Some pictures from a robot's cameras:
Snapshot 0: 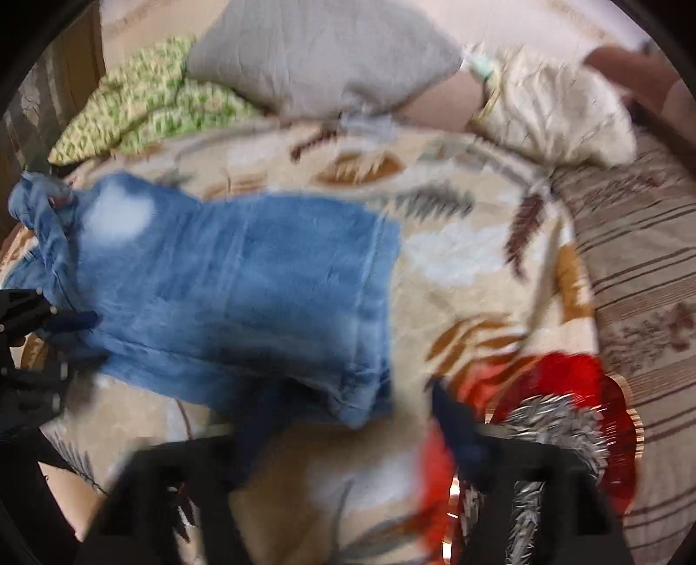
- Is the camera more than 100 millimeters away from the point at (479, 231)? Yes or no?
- Yes.
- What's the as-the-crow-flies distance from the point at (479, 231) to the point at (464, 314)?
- 123 millimeters.
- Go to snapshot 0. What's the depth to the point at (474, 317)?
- 216 millimeters.
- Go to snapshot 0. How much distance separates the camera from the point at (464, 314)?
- 218 millimeters.
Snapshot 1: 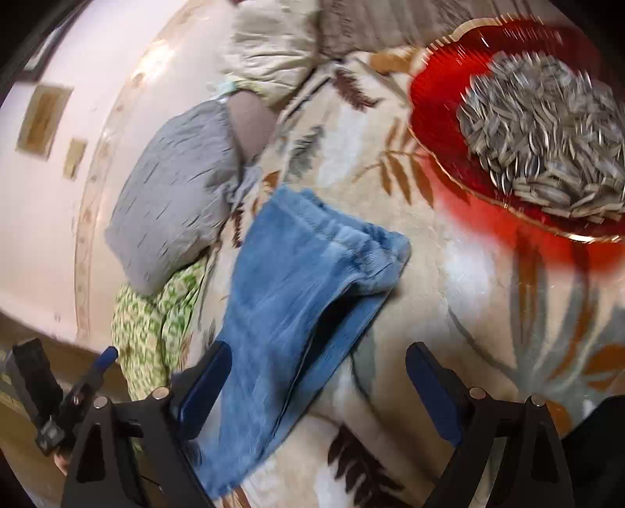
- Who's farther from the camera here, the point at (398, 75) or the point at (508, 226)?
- The point at (398, 75).
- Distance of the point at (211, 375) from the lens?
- 86 millimeters.
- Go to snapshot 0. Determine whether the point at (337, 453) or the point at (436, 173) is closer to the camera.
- The point at (337, 453).
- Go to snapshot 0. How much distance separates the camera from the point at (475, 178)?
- 343 millimeters.
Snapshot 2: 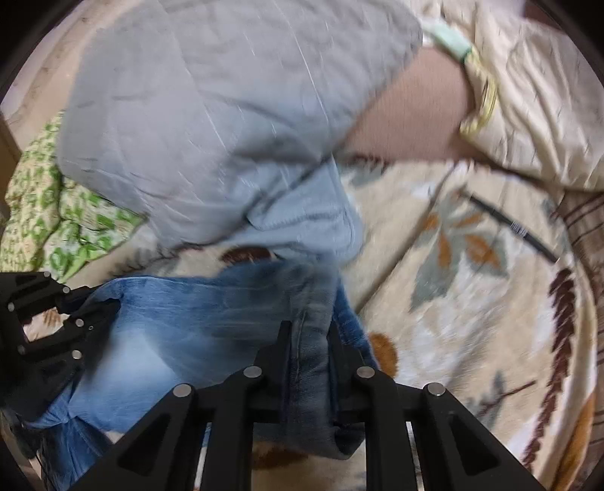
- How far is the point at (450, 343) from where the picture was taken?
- 147 millimeters.
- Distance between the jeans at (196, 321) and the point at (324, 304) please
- 90 millimeters.
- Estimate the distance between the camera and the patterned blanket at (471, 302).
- 158 millimeters.
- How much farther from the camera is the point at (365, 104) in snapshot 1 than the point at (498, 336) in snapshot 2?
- 118 millimeters.
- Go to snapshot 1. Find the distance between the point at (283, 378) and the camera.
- 168 millimeters.
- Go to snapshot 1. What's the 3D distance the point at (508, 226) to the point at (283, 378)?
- 182 millimeters.
